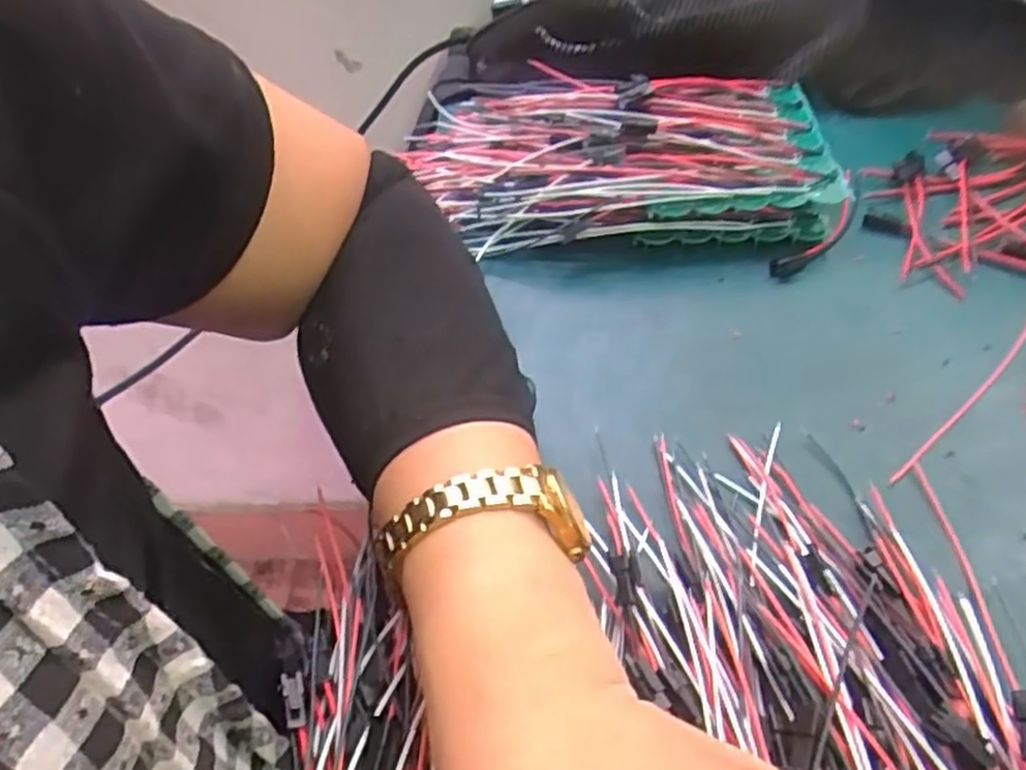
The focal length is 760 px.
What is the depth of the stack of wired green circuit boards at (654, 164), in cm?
39.6
